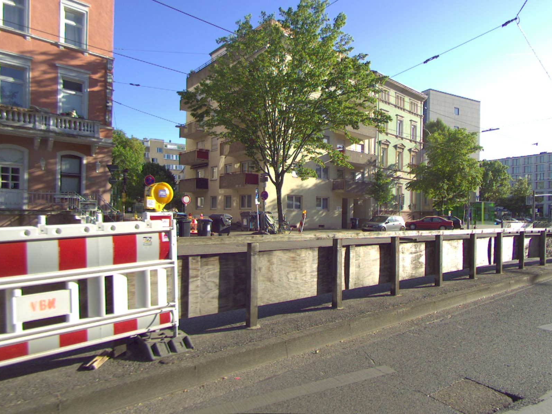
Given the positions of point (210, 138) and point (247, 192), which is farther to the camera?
point (210, 138)

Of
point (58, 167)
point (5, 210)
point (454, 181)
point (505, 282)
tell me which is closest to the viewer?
point (505, 282)

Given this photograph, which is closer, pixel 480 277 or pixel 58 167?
pixel 480 277

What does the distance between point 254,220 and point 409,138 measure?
26726 mm

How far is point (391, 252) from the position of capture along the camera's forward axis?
5.60 metres

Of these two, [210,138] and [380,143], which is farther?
[380,143]

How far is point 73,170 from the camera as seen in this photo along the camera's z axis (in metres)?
17.9

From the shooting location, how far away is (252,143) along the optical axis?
74.4 ft

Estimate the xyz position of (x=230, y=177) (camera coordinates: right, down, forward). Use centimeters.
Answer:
(-369, -231, 2780)

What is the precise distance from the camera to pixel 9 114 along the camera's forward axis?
49.9 ft

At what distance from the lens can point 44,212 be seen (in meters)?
15.6

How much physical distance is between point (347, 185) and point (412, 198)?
15.8 metres

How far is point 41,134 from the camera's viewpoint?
16.7 meters

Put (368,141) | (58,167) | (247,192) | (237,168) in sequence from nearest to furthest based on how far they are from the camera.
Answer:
(58,167)
(237,168)
(247,192)
(368,141)

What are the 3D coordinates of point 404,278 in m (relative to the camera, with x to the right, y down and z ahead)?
(2.55, 1.36, 6.77)

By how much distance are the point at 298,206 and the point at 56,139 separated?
18.6 metres

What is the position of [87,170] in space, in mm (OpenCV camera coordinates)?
(-10197, -1895, 18138)

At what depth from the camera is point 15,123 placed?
1543 centimetres

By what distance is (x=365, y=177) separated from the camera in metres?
36.4

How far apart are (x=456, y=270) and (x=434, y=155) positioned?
3598 cm

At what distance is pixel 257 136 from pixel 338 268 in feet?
62.3

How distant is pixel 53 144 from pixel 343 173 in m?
24.6

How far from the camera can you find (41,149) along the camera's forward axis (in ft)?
54.8
